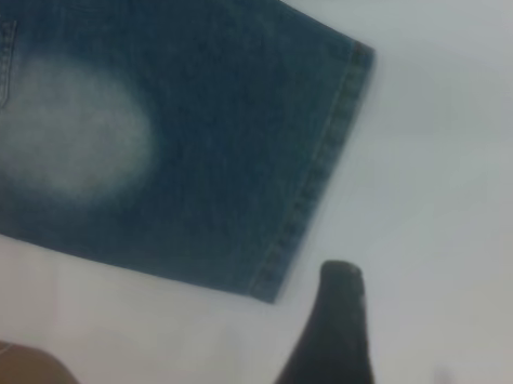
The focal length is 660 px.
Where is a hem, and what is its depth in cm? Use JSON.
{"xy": [270, 276], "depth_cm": 41.1}
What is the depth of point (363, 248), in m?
0.408
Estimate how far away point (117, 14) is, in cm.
48.8
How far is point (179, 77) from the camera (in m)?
0.465
